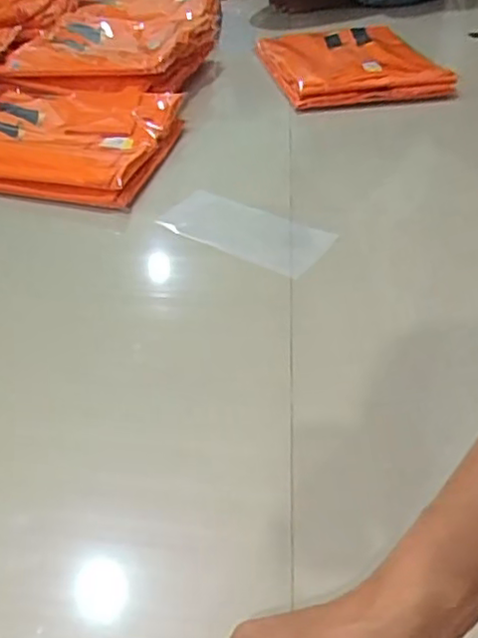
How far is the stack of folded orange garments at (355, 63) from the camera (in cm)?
121.3
